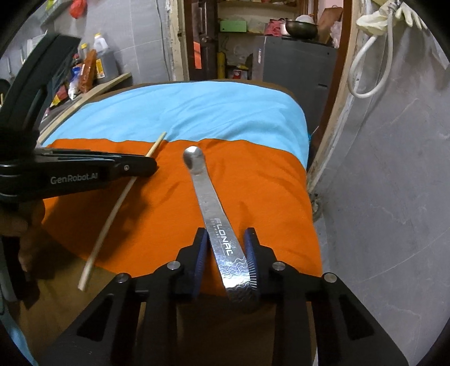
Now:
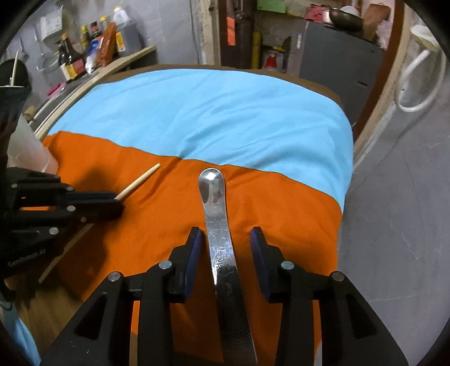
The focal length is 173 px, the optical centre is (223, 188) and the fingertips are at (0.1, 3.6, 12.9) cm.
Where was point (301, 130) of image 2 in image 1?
[257, 112]
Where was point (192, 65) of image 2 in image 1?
[167, 82]
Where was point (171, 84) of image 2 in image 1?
[152, 95]
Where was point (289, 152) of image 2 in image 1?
[249, 125]
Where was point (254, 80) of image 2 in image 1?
[219, 86]
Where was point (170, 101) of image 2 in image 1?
[153, 106]
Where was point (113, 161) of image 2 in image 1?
[111, 151]
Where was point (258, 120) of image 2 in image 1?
[224, 110]
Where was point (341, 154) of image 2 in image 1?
[294, 126]
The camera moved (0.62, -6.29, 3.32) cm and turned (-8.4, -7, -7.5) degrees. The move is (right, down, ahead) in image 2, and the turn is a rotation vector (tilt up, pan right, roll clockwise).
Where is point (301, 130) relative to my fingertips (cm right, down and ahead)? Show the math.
In image 1: (257, 112)
Lens distortion: significant, but it mostly cancels in the depth
Without the rotation = (257, 112) rotated by (8.4, 7, 7.5) degrees = (296, 83)
Disparity in y = 83 − 130 = -47 px
Pixels from centre = 83 − 188 = -105 px
Depth = (focal length × move down − pixels from centre × move ahead) ÷ disparity = (173 × (-6.29) − (-105) × 3.32) ÷ (-47) = (-1088.17 − (-348.6)) ÷ (-47) = -739.57 ÷ (-47) = 15.7 cm
Right of the camera ≈ 7.9 cm
Down from the camera ≈ -5.9 cm
From the fingertips = (right, down, depth) − fingertips = (7.9, -5.9, 15.7) − (0.1, 3.6, 12.9) = (7.8, -9.5, 2.8) cm
Would closing now pinch that exact spot? no
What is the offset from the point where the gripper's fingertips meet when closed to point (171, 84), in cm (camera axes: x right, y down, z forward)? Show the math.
In image 1: (152, 95)
Lens distortion: too large to triangulate
Depth by eye ≈ 19.9 cm
Right of the camera ≈ -7.0 cm
Down from the camera ≈ -14.1 cm
From the fingertips = (right, down, depth) − fingertips = (-7.0, -14.1, 19.9) − (0.1, 3.6, 12.9) = (-7.1, -17.7, 7.0) cm
Would closing now pinch that exact spot? no
